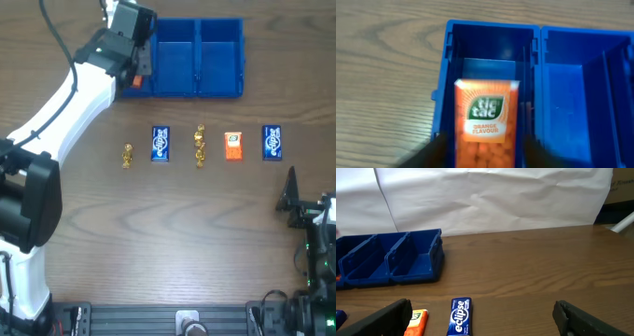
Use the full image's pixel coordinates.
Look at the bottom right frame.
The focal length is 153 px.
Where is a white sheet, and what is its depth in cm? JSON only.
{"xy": [489, 201], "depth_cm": 55.8}
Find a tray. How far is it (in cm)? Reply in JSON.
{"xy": [415, 261], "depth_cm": 45.7}
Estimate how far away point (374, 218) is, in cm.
55.3
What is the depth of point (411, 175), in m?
0.492
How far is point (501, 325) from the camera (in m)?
0.268
